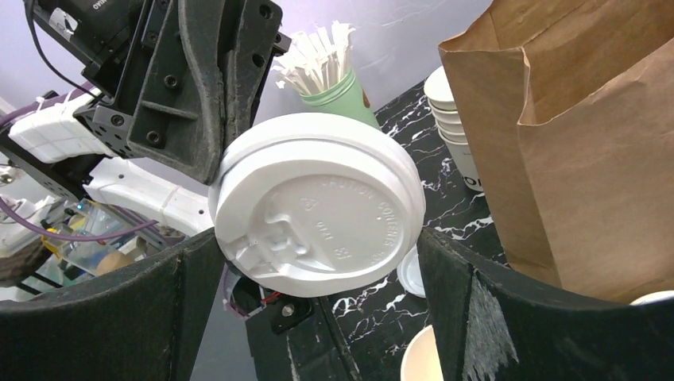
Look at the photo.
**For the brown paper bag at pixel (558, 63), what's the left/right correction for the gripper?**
0.185 metres to the right

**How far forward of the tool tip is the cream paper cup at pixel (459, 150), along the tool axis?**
0.247 metres

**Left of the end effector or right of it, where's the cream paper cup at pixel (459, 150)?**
right

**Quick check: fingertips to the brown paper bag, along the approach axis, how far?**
0.168 metres

